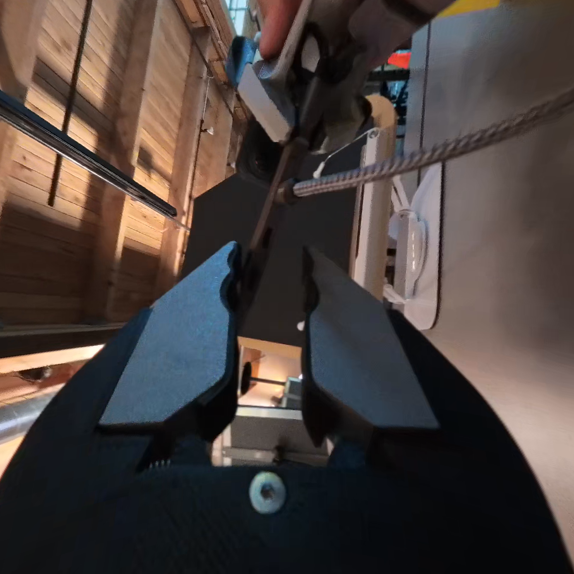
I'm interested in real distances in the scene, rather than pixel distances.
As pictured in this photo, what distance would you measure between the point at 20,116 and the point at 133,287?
2321 mm

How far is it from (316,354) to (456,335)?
278 mm

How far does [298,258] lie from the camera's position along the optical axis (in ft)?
1.358

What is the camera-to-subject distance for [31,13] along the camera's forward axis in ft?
6.832

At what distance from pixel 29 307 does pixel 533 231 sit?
3.378m

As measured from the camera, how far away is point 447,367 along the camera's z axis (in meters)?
0.079

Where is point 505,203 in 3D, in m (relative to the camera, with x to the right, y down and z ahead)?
(0.160, -0.062, 0.236)

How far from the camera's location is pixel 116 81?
3263 mm

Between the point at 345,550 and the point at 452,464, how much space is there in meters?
0.027

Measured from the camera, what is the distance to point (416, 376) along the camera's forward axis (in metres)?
0.076

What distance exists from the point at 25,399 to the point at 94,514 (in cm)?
257.6

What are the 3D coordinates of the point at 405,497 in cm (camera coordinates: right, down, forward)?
(1.8, 3.3, 5.2)

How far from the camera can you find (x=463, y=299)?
30.1 centimetres

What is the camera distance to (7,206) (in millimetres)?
2321

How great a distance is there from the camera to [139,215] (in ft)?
12.827

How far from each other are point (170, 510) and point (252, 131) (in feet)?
0.839

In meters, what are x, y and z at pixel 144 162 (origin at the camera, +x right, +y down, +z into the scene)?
(-1.854, -1.619, 3.889)

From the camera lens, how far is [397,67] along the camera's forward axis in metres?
1.832
